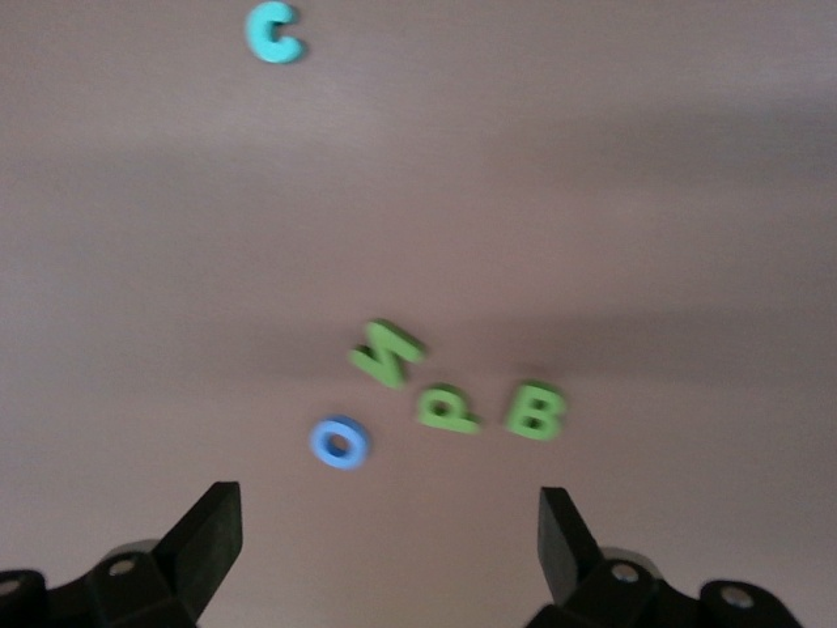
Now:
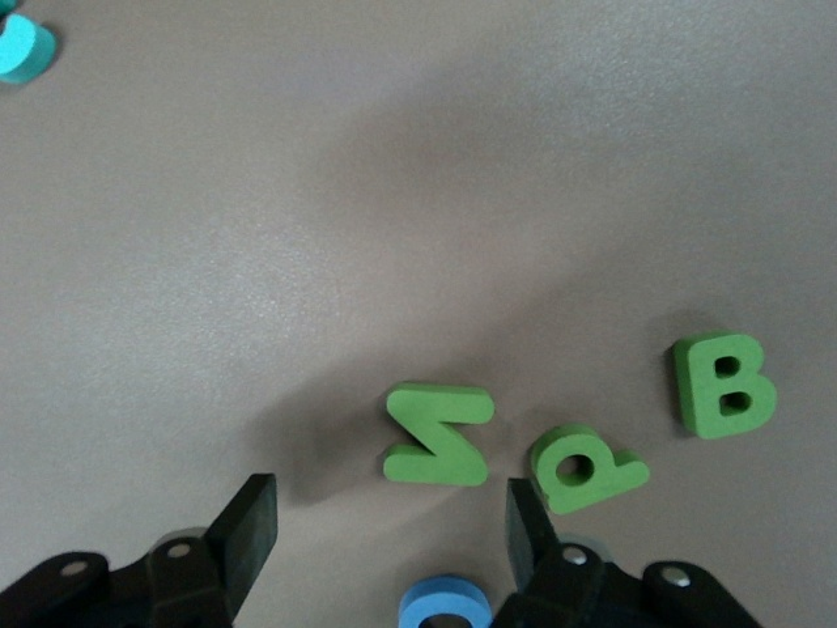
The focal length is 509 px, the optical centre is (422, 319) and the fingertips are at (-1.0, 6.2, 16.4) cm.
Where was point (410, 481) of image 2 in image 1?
[360, 367]
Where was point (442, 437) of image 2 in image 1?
[387, 357]
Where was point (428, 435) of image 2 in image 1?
[380, 352]
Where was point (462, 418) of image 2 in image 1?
[401, 353]
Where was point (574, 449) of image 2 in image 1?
[445, 399]
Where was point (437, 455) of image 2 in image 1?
[381, 364]
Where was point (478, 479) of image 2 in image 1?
[393, 385]
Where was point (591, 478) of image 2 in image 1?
[445, 416]
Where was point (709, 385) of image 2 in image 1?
[525, 408]
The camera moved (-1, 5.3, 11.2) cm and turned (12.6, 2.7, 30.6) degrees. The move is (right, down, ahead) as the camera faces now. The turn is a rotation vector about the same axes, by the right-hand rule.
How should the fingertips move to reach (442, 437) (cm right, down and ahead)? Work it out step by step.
In image 1: (387, 357)
Lens distortion: small
Corrected for the turn = (387, 357) rotated by (-12.6, -2.7, -30.6) degrees = (417, 488)
Shift in y = 488 − 437 = 51 px
Pixels from centre = 488 − 319 = 169 px
Depth = (focal length × move down − pixels from centre × move ahead) ÷ shift = (509 × 5.3 − 169 × 11.2) ÷ 51 = (2697.7 − 1892.8) ÷ 51 = 804.9 ÷ 51 = 15.8 cm
Right of the camera = (x − centre x) × depth ÷ focal length = (442 − 422) × 15.8 ÷ 509 = 0.6 cm
Down from the camera = (y − centre y) × depth ÷ focal length = (437 − 319) × 15.8 ÷ 509 = 3.7 cm
From the fingertips = (right, down, depth) − fingertips = (0.6, 3.7, 15.8) − (-1.0, 6.2, 16.4) = (1.6, -2.5, -0.6) cm
If I closed now, would that point be between the fingertips? no
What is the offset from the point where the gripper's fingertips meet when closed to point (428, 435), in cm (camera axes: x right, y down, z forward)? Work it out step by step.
In image 1: (380, 352)
Lens distortion: small
Corrected for the turn = (380, 352) rotated by (-12.6, -2.7, -30.6) degrees = (408, 487)
Shift in y = 487 − 435 = 52 px
Pixels from centre = 487 − 319 = 168 px
Depth = (focal length × move down − pixels from centre × move ahead) ÷ shift = (509 × 5.3 − 168 × 11.2) ÷ 52 = (2697.7 − 1881.6) ÷ 52 = 816.1 ÷ 52 = 15.7 cm
Right of the camera = (x − centre x) × depth ÷ focal length = (428 − 422) × 15.7 ÷ 509 = 0.2 cm
Down from the camera = (y − centre y) × depth ÷ focal length = (435 − 319) × 15.7 ÷ 509 = 3.6 cm
From the fingertips = (right, down, depth) − fingertips = (0.2, 3.6, 15.7) − (-1.0, 6.2, 16.4) = (1.2, -2.6, -0.7) cm
If I closed now, would that point be between the fingertips? no
